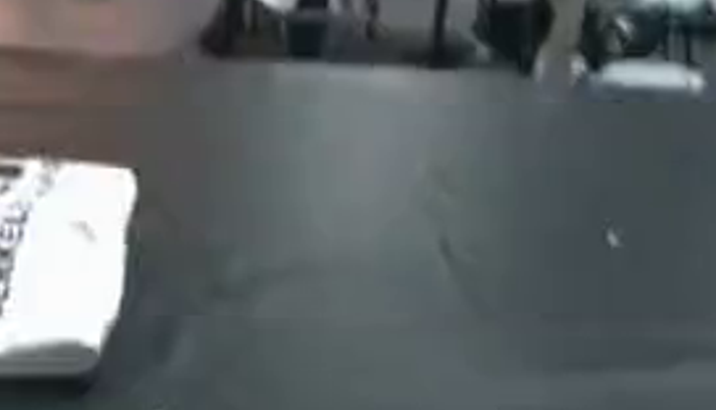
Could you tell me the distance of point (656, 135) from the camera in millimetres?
736

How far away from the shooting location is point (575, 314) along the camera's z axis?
453 mm

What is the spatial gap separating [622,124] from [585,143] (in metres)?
0.07

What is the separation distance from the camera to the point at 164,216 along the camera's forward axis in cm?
50.2

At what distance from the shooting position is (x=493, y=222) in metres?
0.55

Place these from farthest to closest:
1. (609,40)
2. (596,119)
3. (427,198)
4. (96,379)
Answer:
(609,40) → (596,119) → (427,198) → (96,379)

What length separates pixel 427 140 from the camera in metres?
0.67

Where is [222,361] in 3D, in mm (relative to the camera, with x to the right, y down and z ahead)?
(-61, 70, 377)

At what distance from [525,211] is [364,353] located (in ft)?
0.69

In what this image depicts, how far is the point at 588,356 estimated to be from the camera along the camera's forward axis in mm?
416

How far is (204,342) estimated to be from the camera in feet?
1.27

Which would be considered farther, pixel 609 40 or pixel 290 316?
pixel 609 40

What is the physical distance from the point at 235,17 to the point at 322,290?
148.8 centimetres

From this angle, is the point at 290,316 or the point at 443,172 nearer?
the point at 290,316

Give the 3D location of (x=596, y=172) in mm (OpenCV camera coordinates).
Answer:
(173, -23, 645)

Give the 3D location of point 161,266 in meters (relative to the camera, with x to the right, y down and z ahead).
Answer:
(-0.104, 0.033, 0.448)

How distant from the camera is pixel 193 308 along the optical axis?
0.42 m

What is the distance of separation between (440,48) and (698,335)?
10.984ft

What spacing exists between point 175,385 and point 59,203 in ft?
0.50

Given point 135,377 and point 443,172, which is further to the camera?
point 443,172

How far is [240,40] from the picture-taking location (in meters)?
1.86

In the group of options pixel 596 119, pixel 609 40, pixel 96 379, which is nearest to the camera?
pixel 96 379

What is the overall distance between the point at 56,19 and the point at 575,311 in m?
4.13
